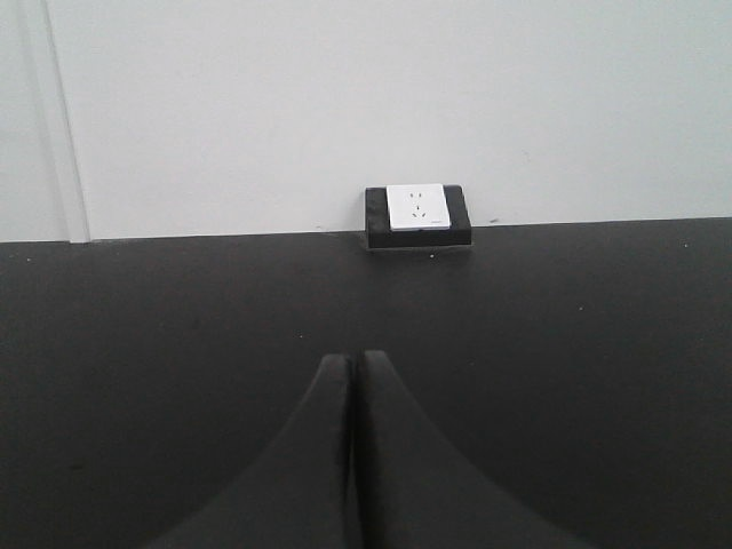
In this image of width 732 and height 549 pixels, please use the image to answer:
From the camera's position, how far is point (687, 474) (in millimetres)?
365

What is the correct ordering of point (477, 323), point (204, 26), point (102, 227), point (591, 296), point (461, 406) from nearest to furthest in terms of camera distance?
point (461, 406)
point (477, 323)
point (591, 296)
point (204, 26)
point (102, 227)

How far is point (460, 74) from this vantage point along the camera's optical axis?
0.810 m

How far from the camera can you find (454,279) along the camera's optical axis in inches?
27.01

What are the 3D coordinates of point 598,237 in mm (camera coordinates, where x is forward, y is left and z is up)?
(822, -356, 18)

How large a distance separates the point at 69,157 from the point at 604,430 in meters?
0.781

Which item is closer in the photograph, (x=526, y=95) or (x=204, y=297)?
(x=204, y=297)

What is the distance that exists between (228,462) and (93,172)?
60.3 centimetres

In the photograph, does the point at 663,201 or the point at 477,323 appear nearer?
the point at 477,323

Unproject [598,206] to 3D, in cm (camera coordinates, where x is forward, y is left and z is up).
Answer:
(88.6, -38.4, 6.8)

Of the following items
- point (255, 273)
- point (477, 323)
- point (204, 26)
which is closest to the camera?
point (477, 323)

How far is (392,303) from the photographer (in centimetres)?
62.6

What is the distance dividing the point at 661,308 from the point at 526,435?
0.286m

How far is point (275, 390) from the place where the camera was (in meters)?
0.470

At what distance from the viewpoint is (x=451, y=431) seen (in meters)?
0.414

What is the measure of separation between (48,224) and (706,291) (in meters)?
0.897

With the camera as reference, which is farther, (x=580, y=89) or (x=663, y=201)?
(x=663, y=201)

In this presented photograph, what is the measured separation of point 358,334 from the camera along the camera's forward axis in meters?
0.560

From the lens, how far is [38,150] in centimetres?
82.8

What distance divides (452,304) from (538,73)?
401mm

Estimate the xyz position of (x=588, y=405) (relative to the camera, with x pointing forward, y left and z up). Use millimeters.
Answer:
(439, -182, -121)

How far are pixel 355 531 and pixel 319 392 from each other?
271 mm

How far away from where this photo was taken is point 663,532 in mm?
322
